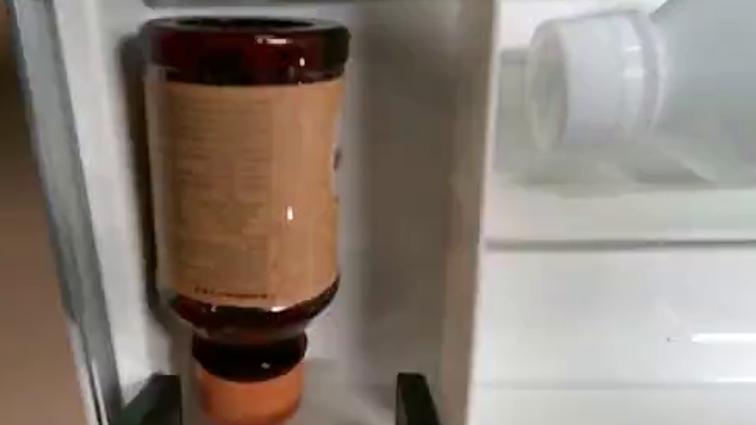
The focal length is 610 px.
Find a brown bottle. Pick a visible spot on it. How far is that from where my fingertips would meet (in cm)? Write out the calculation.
Where the fingertips would meet: pixel (287, 399), depth ~ 15.6 cm
Brown bottle: pixel (242, 91), depth ~ 11.4 cm
Forward = object depth - fingertip depth = 11.4 - 15.6 = -4.2 cm
Right of the fingertips ~ -0.6 cm
Down from the fingertips ~ -7.1 cm
Total distance = sqrt(forward**2 + right**2 + down**2) = sqrt((-4.2)**2 + (-0.6)**2 + (-7.1)**2) = 8.3 cm
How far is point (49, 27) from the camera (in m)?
0.116
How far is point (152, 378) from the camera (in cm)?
14.0
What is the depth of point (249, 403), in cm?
14.6
